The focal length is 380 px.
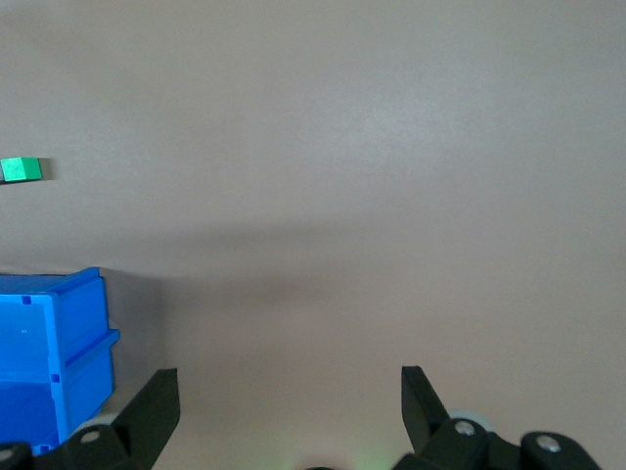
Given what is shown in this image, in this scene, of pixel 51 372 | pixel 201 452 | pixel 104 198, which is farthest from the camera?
pixel 201 452

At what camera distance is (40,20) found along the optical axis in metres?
0.592

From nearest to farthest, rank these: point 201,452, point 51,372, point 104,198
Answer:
point 51,372 → point 104,198 → point 201,452

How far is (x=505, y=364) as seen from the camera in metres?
0.645

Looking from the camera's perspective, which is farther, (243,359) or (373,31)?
(243,359)

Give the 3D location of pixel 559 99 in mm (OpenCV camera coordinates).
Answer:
(369, -207, 565)

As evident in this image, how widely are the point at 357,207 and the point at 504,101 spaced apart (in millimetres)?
273

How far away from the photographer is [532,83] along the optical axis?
56.4 centimetres

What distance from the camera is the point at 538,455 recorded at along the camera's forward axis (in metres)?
0.091

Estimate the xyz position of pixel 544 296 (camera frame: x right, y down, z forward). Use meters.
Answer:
(0.378, 0.098, 0.620)

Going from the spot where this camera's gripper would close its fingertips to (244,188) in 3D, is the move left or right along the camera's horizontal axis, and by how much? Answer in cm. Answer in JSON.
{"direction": "left", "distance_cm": 10.6}

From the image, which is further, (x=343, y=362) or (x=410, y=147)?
(x=343, y=362)

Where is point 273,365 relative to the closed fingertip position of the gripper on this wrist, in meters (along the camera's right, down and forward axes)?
(-0.064, 0.170, 0.509)

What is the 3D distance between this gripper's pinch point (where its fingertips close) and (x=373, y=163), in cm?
48.1

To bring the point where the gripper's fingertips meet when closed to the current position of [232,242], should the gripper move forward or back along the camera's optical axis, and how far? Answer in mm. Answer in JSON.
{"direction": "forward", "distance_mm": 474}

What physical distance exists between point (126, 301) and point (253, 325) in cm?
23.2

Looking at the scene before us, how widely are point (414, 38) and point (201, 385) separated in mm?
683

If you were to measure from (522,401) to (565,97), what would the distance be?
507 millimetres

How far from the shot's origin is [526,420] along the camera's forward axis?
0.661 metres

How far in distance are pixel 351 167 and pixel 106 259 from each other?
0.452 meters

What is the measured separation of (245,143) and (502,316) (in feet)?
1.681

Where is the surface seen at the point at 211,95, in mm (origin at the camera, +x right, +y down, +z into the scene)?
(-164, -223, 596)

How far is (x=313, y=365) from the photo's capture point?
0.668 meters

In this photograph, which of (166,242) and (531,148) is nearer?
(531,148)

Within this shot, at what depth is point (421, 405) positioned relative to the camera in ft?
0.393

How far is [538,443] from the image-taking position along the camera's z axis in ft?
0.314

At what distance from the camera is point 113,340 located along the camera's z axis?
669 millimetres
